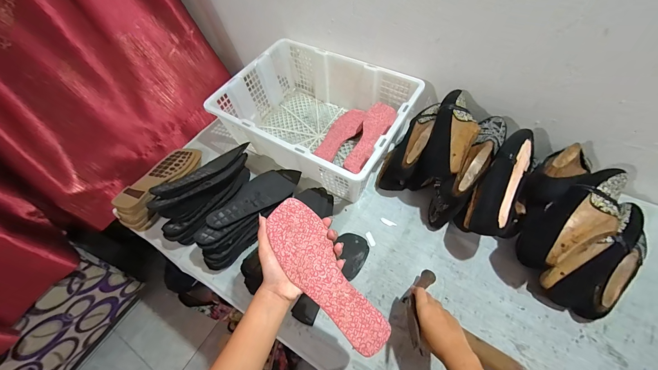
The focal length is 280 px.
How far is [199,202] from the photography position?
0.65 meters

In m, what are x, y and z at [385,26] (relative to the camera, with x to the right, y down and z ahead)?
(0.138, -0.385, 0.680)

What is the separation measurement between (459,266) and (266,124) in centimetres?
67.6

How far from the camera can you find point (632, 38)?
46.7cm

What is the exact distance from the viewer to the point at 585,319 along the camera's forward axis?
0.53 meters

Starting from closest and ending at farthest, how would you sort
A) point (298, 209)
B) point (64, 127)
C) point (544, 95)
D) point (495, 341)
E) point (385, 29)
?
point (298, 209), point (495, 341), point (544, 95), point (385, 29), point (64, 127)

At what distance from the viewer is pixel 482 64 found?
62.3 centimetres

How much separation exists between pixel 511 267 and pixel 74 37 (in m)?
1.18

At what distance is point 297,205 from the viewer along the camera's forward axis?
41.8 cm

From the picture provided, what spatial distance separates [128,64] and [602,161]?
1.26m

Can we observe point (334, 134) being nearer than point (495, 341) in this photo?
No

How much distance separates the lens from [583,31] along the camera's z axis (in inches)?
19.49

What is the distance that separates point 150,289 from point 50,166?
2.675 feet

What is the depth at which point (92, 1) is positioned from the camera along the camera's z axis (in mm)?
718

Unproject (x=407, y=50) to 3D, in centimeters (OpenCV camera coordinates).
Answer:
(19.4, -33.2, 68.8)

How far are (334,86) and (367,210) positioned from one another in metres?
0.42

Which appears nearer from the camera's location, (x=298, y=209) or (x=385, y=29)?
(x=298, y=209)

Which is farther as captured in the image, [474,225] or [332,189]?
[332,189]

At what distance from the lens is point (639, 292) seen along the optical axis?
53.8cm

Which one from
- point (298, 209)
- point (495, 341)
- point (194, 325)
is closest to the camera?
point (298, 209)

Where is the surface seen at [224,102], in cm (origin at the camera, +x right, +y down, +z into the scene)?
(-28.9, -22.7, 77.1)

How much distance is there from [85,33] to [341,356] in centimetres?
99.3

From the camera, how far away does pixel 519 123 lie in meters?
0.68
